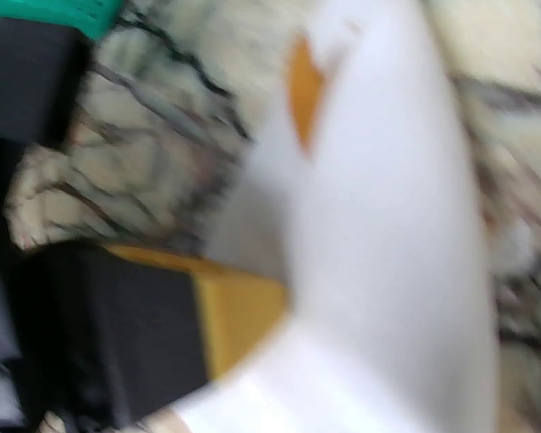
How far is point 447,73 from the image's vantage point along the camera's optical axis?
0.435 ft

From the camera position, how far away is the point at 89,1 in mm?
234

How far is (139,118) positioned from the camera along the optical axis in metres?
0.234

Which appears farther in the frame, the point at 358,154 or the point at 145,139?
the point at 145,139

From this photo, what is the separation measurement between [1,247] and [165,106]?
11.7 cm

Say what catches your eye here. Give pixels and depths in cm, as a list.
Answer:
- napkin (373,243): 13.3 cm

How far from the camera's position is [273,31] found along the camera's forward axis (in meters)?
0.181

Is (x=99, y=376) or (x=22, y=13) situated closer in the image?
(x=99, y=376)

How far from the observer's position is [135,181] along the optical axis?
230mm

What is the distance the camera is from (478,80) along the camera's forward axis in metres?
0.127

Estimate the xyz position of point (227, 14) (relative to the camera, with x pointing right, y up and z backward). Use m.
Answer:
(-0.016, 0.094, -0.199)

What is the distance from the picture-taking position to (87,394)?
0.430 ft

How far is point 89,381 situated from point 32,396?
0.024 m

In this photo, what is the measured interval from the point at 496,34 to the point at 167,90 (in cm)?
15.8

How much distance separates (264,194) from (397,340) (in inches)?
3.07

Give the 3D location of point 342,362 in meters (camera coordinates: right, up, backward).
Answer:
(0.024, -0.044, -0.138)

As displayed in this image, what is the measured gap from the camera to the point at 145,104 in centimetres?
23.0

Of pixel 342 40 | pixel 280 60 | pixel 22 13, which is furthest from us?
pixel 22 13
